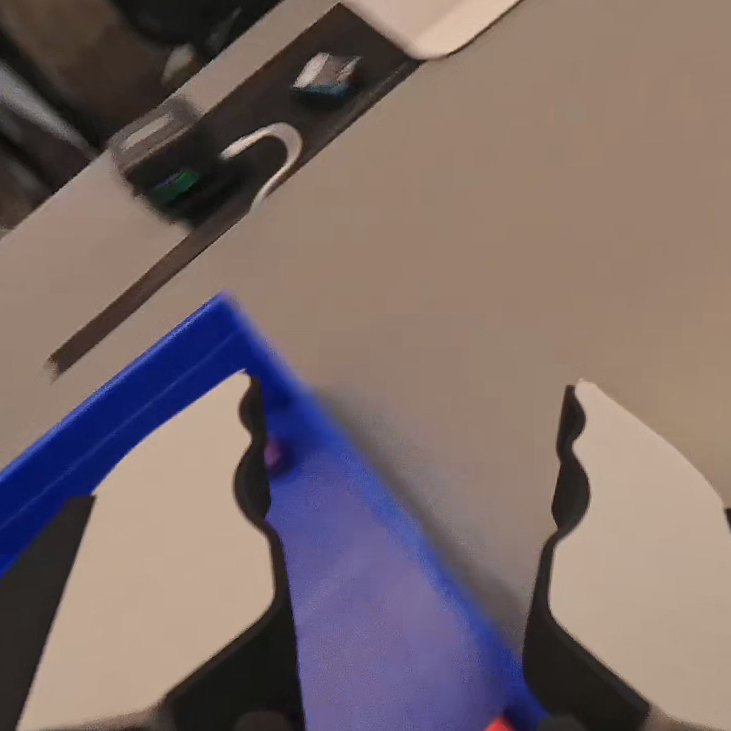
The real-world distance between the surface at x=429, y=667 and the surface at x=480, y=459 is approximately 12.1 cm.
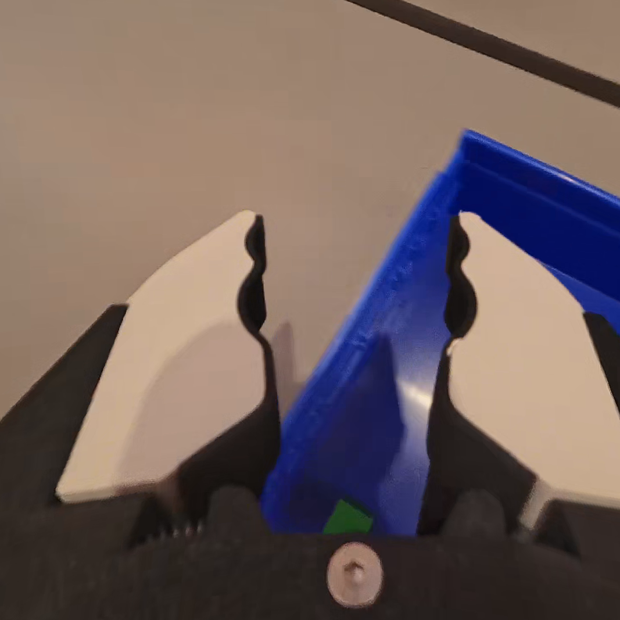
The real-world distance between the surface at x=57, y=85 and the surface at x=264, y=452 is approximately 49.5 cm.
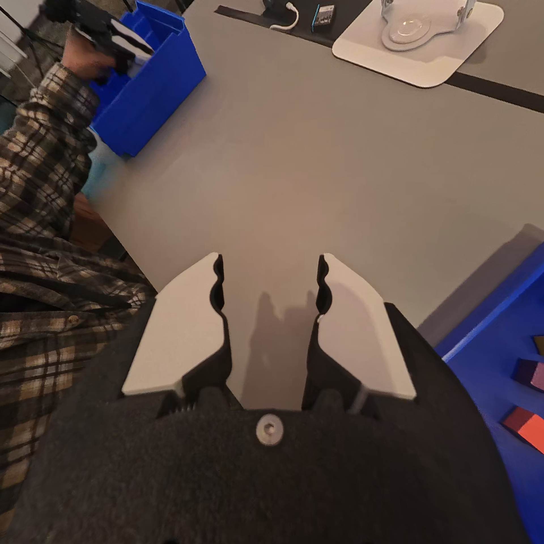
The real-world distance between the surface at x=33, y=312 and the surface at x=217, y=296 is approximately 36.1 cm.
